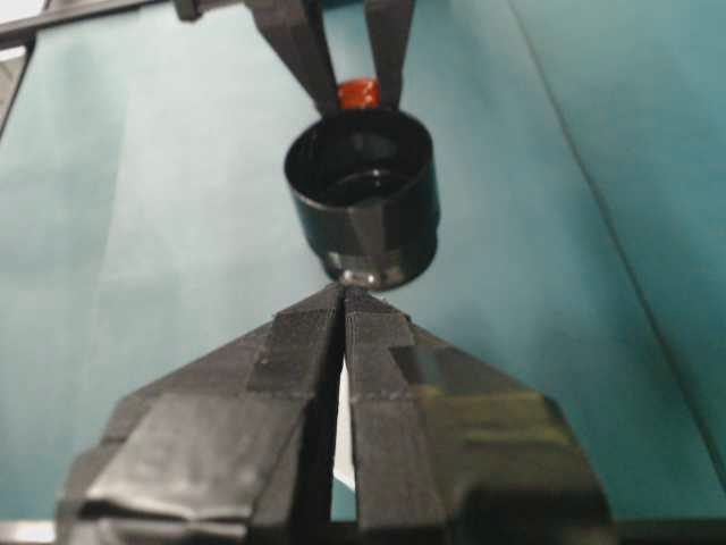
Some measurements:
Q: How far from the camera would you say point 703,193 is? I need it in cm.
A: 45.4 cm
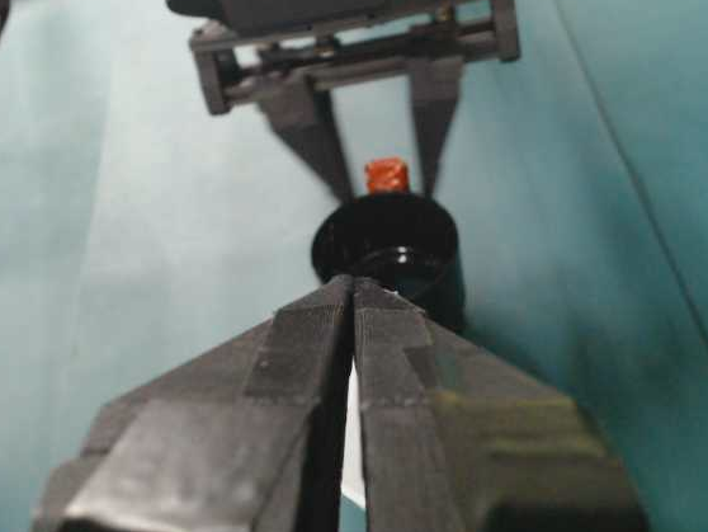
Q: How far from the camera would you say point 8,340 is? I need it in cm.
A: 47.4 cm
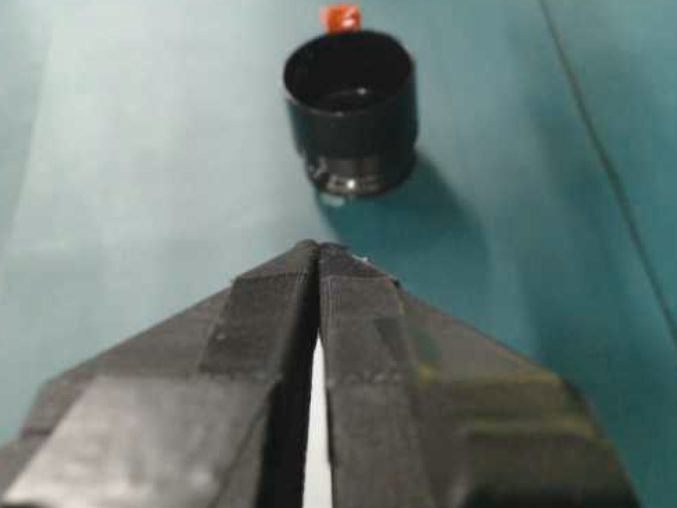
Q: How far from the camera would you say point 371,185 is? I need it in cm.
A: 47.8 cm
